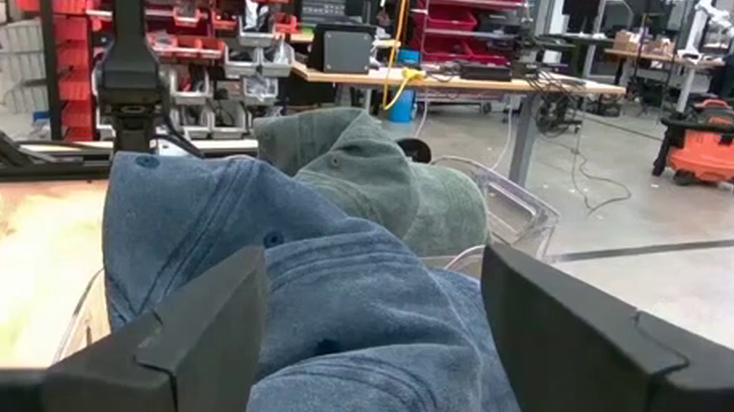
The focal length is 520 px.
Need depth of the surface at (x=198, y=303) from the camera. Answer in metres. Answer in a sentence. The scene depth at the surface at (x=198, y=303) is 0.08 meters.
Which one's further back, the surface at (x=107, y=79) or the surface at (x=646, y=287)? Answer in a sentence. Given the surface at (x=107, y=79) and the surface at (x=646, y=287), the farther one from the lens is the surface at (x=646, y=287).
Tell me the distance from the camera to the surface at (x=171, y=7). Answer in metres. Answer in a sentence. The estimated depth of the surface at (x=171, y=7) from the camera is 2.35 meters.
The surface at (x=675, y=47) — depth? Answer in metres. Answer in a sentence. The camera is separated from the surface at (x=675, y=47) by 5.16 meters.
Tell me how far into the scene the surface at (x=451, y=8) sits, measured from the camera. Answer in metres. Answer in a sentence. From the lens, the surface at (x=451, y=8) is about 4.38 meters away.
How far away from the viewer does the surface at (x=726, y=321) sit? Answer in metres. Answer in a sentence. From the viewpoint of this photo, the surface at (x=726, y=321) is 2.26 meters away.
